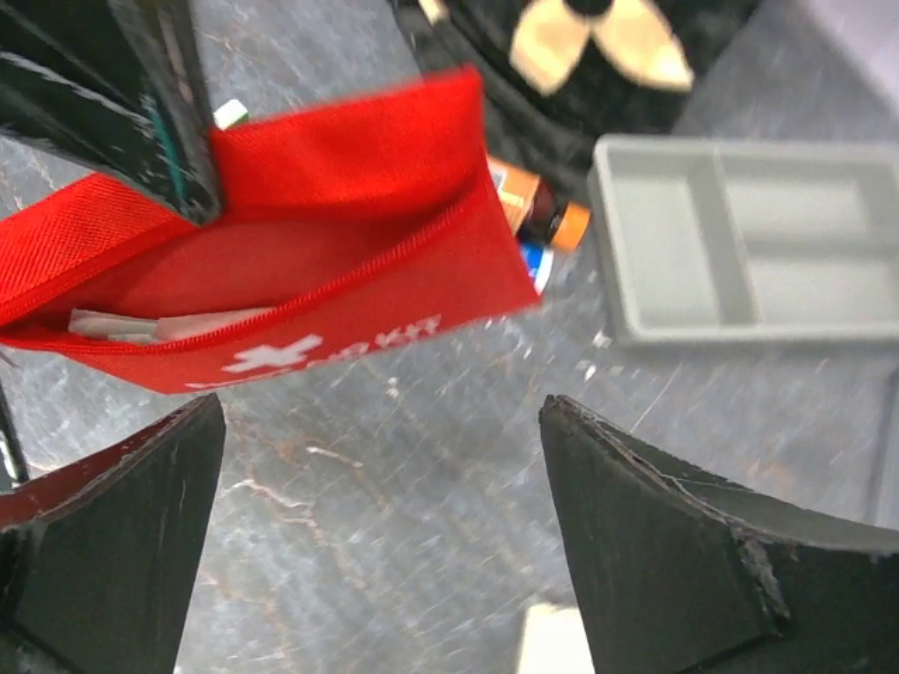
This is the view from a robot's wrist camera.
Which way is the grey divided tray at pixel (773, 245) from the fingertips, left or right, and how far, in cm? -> 28.1 cm to the right.
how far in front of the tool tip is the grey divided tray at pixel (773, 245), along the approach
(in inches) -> 9.7 in.
